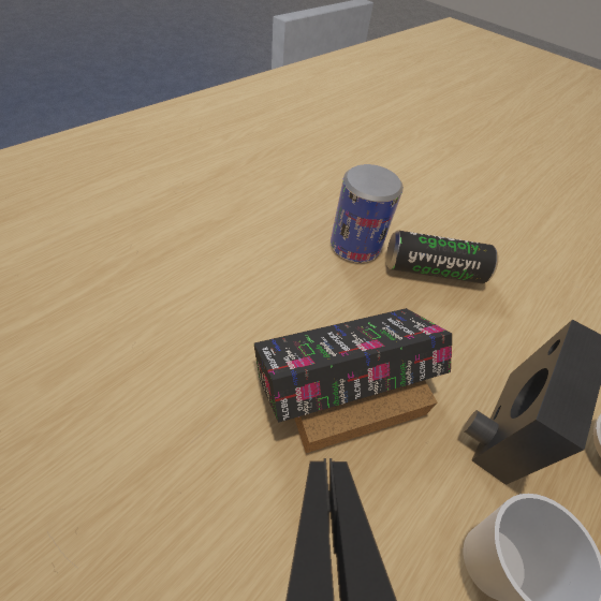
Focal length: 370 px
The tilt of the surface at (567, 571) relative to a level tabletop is 81 degrees.
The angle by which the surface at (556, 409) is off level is 0 degrees.
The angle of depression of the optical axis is 51 degrees.
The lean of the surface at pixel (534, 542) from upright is 9 degrees.
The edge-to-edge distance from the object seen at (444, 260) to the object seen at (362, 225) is 0.6 cm.
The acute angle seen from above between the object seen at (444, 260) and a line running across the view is 7 degrees.
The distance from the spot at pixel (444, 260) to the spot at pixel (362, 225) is 11.6 cm.
